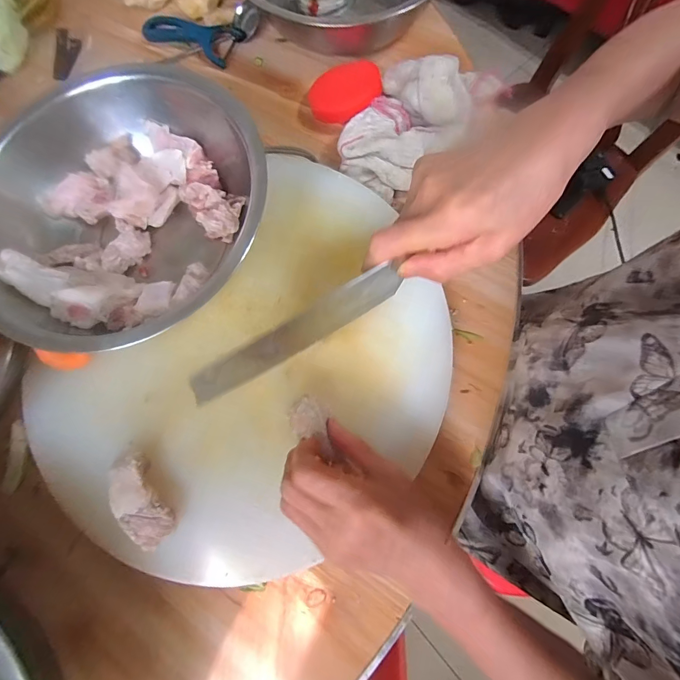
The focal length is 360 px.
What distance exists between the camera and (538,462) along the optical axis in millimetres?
265

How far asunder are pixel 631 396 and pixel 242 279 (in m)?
0.32

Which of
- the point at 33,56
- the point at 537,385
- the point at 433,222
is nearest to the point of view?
the point at 433,222

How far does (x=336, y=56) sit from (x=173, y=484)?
537 mm

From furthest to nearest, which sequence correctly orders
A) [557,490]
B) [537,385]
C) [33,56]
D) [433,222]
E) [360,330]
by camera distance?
[33,56], [360,330], [537,385], [557,490], [433,222]

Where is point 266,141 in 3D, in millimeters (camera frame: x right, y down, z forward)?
(-94, -254, 442)

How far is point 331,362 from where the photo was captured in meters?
0.34

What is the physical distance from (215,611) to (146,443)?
0.16 m

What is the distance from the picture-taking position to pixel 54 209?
0.35 meters

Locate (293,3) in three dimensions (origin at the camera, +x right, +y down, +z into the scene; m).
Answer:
(-0.067, -0.474, 0.485)

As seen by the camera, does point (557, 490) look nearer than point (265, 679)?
Yes

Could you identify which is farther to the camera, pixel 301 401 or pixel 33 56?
pixel 33 56

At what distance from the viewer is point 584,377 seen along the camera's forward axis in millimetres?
249

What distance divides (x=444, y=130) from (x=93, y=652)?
24.13 inches

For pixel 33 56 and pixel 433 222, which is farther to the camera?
pixel 33 56

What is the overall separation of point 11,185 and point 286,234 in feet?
0.90

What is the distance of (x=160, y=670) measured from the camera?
311 millimetres

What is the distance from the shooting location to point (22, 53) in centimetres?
45.6

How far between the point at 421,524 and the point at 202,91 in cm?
42.0

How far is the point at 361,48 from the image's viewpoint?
1.508ft

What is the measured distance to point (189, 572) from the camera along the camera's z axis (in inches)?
11.74

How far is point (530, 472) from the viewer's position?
0.883ft

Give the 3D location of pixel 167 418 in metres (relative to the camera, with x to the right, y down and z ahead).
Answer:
(-0.163, 0.073, 0.327)
